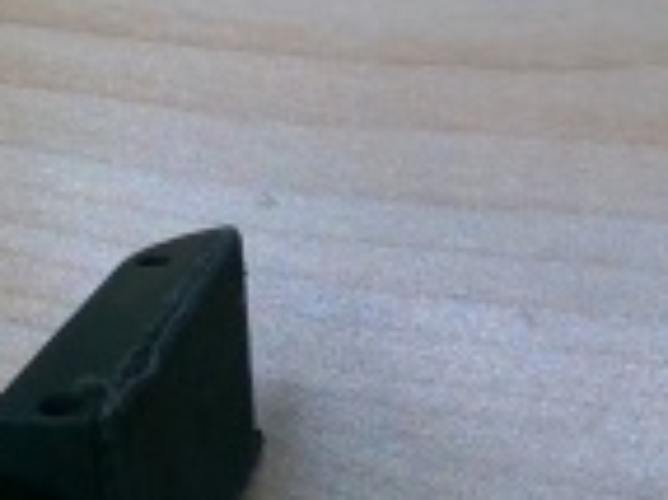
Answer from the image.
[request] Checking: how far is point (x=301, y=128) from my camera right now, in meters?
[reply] About 0.127 meters.
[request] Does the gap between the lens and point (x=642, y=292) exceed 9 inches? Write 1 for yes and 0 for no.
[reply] 0
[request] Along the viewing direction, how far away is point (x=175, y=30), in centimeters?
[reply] About 13.7 centimeters.
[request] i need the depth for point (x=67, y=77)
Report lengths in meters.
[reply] About 0.135 meters.
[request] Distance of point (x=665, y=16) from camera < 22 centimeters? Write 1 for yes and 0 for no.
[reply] 1
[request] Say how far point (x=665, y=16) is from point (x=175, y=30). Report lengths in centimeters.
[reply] About 6.4 centimeters.
